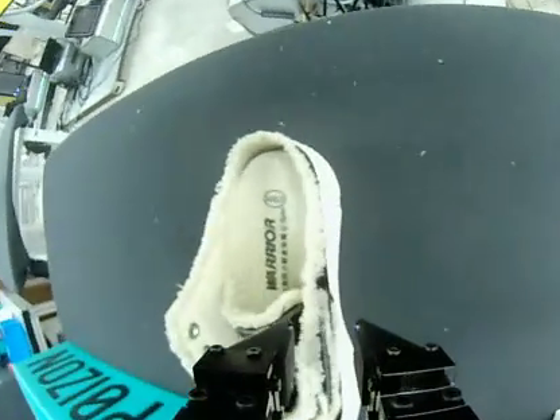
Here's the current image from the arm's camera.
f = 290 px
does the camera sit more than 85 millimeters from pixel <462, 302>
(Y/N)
Y.
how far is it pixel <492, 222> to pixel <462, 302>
62 millimeters.
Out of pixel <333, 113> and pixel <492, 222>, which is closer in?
Pixel <492, 222>.
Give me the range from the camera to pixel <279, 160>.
182 millimeters.
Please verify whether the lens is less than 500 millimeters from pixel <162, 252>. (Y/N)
Y.
